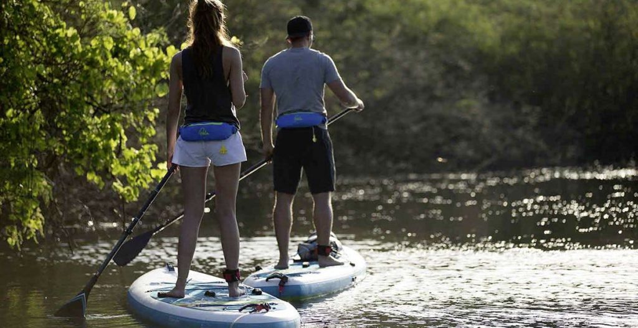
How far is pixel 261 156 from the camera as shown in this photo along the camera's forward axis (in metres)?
52.9

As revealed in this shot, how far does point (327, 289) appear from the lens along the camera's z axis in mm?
18812

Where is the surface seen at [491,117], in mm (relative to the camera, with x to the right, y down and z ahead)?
(5258, -1421, 74375)

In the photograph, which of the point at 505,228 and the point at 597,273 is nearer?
the point at 597,273

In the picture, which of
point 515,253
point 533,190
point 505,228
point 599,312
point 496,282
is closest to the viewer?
point 599,312

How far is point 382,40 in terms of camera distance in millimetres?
79937

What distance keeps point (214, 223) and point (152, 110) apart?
239 inches

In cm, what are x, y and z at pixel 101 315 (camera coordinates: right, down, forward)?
(-155, 108, 1741)

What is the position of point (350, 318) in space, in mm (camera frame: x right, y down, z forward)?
(212, 1045, 16469)

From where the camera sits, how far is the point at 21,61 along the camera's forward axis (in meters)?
19.8

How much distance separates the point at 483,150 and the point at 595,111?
157 inches

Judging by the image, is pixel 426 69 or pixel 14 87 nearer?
pixel 14 87

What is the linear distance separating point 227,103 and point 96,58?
13.9 ft

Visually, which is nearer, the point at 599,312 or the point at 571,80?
the point at 599,312

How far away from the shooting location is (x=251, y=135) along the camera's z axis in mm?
42562

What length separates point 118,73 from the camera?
20141 millimetres

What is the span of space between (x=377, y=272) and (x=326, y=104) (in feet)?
131

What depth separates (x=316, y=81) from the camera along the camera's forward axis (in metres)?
19.7

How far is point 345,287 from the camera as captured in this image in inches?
763

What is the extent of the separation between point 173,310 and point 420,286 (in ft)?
13.1

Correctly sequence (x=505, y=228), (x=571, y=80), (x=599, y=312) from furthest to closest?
(x=571, y=80)
(x=505, y=228)
(x=599, y=312)

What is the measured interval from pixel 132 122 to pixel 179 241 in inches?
205

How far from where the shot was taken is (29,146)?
20.1m
